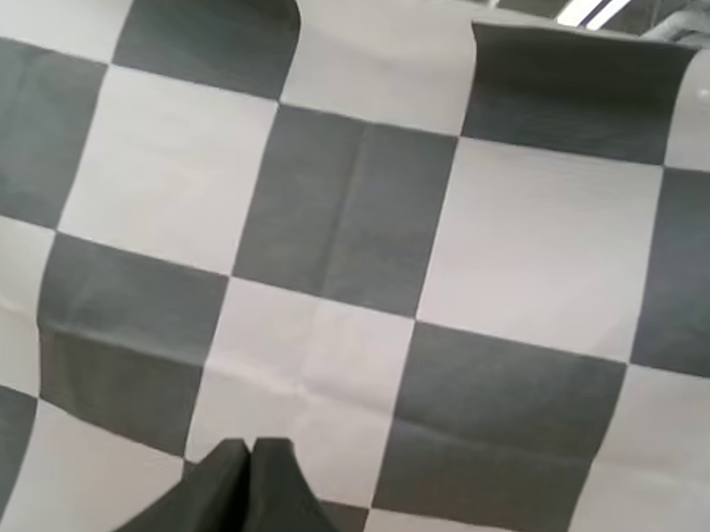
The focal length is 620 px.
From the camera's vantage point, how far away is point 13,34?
0.54 meters

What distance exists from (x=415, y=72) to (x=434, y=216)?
5.17 inches

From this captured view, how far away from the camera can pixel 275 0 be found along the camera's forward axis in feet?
1.81

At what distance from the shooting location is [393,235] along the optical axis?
1.646ft

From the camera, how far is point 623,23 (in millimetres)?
4078

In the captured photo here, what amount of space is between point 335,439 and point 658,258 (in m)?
0.28

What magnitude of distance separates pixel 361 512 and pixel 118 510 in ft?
0.69

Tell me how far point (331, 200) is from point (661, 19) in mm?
4216

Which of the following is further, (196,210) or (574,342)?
(196,210)

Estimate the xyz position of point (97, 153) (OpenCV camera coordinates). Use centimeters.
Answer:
(-22.4, -9.8, 52.9)

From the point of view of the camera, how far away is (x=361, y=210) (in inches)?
20.03

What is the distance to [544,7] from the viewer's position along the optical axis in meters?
4.64

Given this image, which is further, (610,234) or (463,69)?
(463,69)

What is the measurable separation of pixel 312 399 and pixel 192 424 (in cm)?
10.2

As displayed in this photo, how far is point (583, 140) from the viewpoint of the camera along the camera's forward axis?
50.3 cm

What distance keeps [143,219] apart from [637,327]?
1.316 ft

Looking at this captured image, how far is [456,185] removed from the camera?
0.51 m

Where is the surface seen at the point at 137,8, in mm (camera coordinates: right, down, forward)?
(-196, -231, 553)

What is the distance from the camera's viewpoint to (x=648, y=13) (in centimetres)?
398.7

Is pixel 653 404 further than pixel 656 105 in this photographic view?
No

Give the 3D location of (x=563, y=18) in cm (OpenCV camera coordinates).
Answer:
(109.5, -130.6, 335.9)
